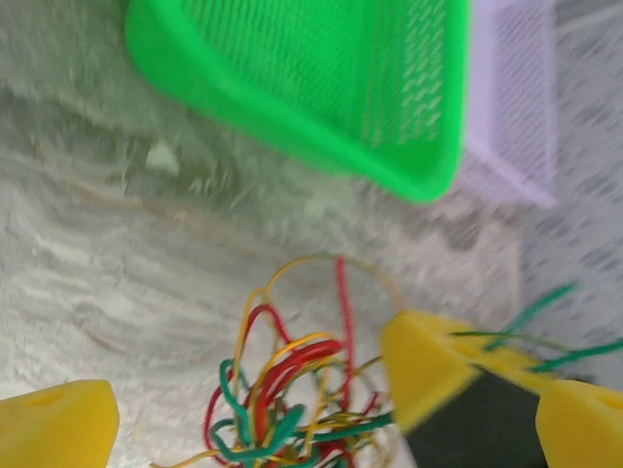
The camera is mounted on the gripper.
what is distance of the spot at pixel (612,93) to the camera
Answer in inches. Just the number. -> 26.7
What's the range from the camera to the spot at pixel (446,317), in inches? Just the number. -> 19.8
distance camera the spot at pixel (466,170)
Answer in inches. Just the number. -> 18.4
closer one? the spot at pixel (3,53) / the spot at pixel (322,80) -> spot at pixel (3,53)
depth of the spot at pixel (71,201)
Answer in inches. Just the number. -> 9.2
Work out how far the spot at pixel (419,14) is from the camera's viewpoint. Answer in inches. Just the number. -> 15.2
